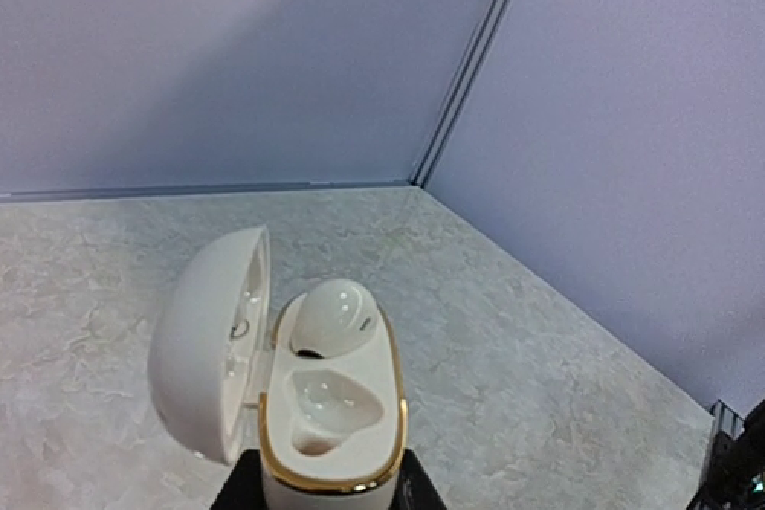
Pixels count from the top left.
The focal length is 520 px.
Operator: To get to the charging case at x=335, y=411, does the white stemmed earbud need to travel up or down in the frame? Return JSON.
Robot: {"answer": "down"}
Operator: Is the white stemmed earbud less than 1 in in width? Return JSON.
Robot: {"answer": true}
